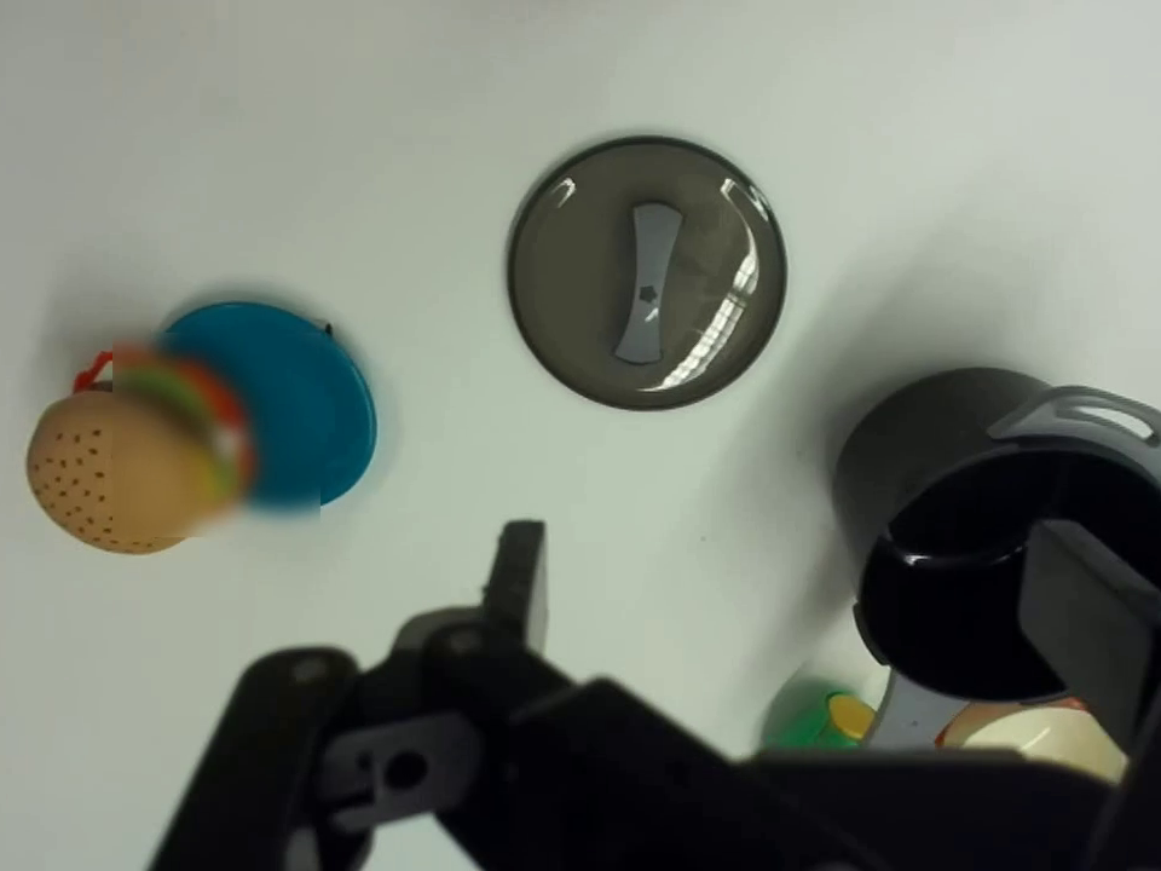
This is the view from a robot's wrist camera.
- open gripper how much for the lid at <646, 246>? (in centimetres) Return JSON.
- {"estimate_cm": 11.3}
